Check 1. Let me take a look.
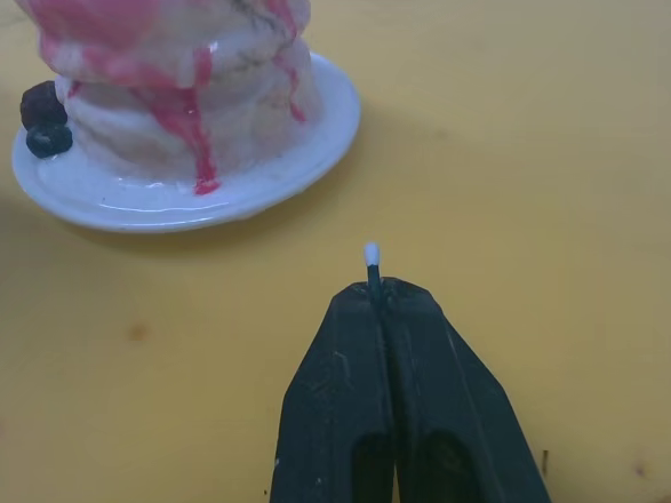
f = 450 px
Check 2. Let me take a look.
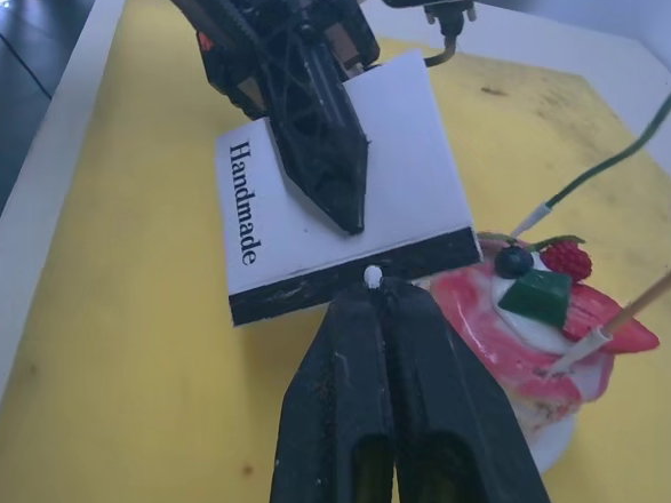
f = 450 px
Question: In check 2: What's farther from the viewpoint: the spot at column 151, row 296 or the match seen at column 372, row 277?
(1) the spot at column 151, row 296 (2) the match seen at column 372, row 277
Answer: 1

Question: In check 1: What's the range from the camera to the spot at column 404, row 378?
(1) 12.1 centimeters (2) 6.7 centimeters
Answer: 2

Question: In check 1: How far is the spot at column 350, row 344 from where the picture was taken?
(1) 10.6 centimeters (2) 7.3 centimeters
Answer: 2

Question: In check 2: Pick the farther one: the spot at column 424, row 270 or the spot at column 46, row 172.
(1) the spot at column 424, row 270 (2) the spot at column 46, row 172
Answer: 2

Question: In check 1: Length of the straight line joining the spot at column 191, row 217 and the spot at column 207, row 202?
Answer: 0.7 centimeters

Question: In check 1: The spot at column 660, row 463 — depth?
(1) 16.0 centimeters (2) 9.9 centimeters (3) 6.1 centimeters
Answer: 2

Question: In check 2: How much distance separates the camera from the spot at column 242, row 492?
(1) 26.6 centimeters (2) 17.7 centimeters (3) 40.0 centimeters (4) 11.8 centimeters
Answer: 2

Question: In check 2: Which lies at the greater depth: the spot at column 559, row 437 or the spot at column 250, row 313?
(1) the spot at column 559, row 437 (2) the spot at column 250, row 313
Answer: 1

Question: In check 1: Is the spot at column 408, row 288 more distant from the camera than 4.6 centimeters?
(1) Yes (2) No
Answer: 1

